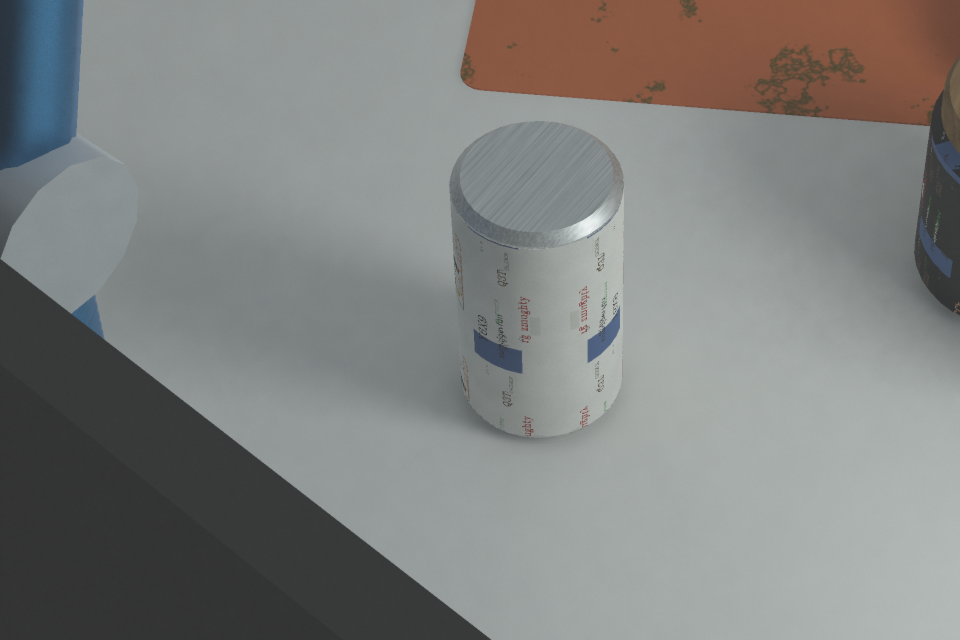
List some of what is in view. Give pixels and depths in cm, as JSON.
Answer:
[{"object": "can", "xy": [539, 277], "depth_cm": 100.4}]

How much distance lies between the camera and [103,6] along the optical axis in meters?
1.26

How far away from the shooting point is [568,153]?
1.02m

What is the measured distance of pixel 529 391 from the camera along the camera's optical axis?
1055mm

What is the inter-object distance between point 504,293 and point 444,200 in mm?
163

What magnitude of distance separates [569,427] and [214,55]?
0.28 m

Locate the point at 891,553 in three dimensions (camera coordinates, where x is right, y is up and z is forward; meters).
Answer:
(0.160, -0.091, 1.039)

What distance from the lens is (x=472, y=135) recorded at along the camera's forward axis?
3.923 feet

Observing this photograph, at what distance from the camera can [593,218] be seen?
3.266 ft

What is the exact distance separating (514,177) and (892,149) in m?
0.24

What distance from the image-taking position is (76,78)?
912 mm

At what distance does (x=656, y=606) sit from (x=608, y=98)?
0.906 ft

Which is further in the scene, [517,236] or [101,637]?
[517,236]

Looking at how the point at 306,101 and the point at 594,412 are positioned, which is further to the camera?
the point at 306,101

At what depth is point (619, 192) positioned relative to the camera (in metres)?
1.01

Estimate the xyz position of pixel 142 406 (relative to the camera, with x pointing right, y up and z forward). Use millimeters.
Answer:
(-73, -19, 576)

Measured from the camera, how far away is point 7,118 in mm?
895

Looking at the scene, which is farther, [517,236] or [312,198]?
[312,198]
